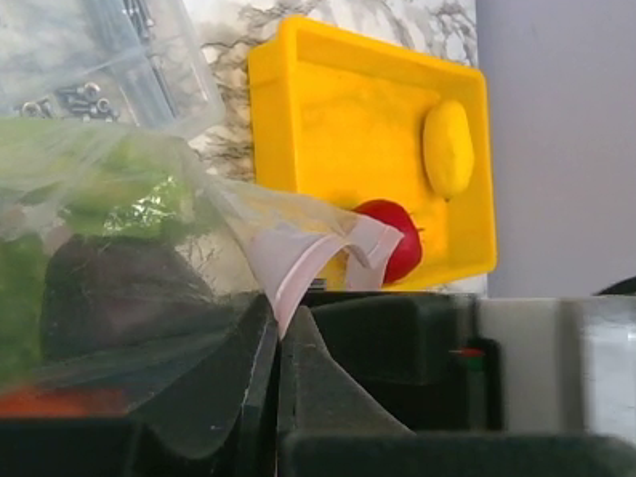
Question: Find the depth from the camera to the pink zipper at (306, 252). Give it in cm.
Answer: about 14.5 cm

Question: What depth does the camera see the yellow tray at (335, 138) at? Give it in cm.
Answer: about 64.0 cm

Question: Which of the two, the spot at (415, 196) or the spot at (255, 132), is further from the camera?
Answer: the spot at (415, 196)

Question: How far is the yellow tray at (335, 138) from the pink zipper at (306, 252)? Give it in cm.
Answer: about 50.6 cm

